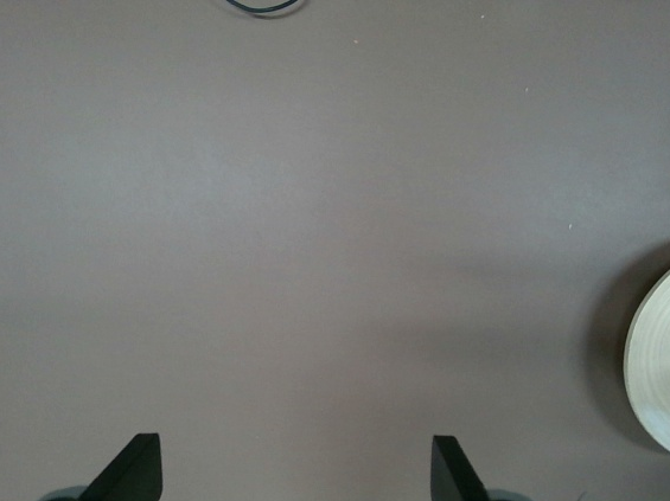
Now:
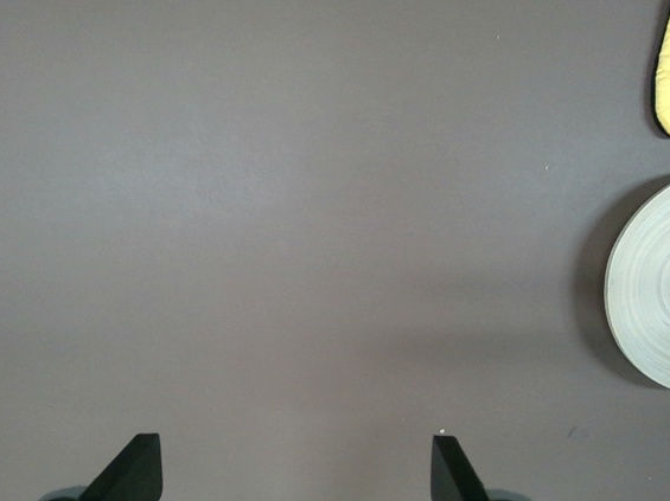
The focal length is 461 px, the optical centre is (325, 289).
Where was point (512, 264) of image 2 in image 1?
[528, 320]
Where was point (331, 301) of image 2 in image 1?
[340, 346]
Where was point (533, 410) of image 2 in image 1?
[540, 467]
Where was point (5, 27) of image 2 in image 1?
[23, 52]
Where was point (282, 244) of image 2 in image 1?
[293, 286]
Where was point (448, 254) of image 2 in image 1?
[463, 305]
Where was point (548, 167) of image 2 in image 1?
[572, 223]
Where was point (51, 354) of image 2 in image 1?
[53, 382]
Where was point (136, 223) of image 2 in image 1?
[146, 256]
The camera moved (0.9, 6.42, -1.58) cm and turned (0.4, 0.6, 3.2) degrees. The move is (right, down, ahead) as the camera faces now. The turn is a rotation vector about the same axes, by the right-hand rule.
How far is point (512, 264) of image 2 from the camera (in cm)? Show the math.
Match in image 1: (528, 320)
Lens distortion: small
With the camera's turn undone = (528, 320) rotated by (-0.4, -0.6, -3.2) degrees = (524, 312)
Disparity in y = 312 - 264 = 48 px
Pixels from centre = 312 - 289 = 23 px
Depth = (focal length * move down - pixels from centre * move ahead) / disparity = (461 * 6.42 - 23 * (-1.58)) / 48 = (2959.62 - (-36.34)) / 48 = 2995.96 / 48 = 62.4 cm
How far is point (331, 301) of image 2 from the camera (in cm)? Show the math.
Match in image 1: (340, 346)
Lens distortion: small
With the camera's turn undone = (340, 346) rotated by (-0.4, -0.6, -3.2) degrees = (338, 348)
Disparity in y = 348 - 301 = 47 px
Pixels from centre = 348 - 289 = 59 px
Depth = (focal length * move down - pixels from centre * move ahead) / disparity = (461 * 6.42 - 59 * (-1.58)) / 47 = (2959.62 - (-93.22)) / 47 = 3052.84 / 47 = 65.0 cm
